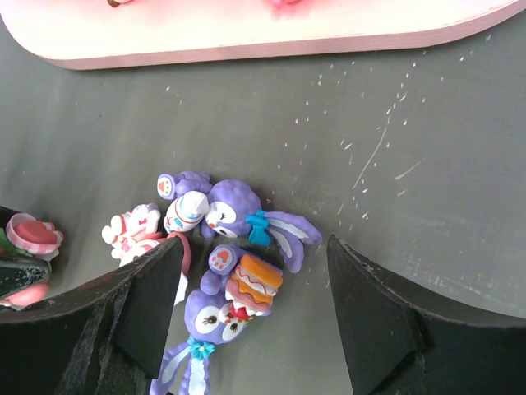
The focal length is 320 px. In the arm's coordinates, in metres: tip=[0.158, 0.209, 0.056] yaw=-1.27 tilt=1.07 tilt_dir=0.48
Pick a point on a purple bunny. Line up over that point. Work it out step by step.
Purple bunny: at (236, 216)
Going straight down, the gripper lands at: (271, 245)
Gap right in the picture ≈ -0.015 m
Gap up in the picture ≈ 0.015 m
Picture right, in the arm's axes = (cos(yaw), sin(yaw)) = (cos(-1.27), sin(-1.27)) = (0.296, -0.955)
Picture up, in the arm's axes = (-sin(yaw), cos(yaw)) = (0.955, 0.296)
Move = gap right * picture right + gap up * picture up = -0.015 * (0.296, -0.955) + 0.015 * (0.955, 0.296) = (0.010, 0.019) m
Goal = tip + move = (0.158, 0.209) + (0.010, 0.019) = (0.168, 0.228) m
Distance to move = sqrt(0.010^2 + 0.019^2) = 0.021 m
Already lined up (within 0.02 m)? 0.021 >= 0.02, so no
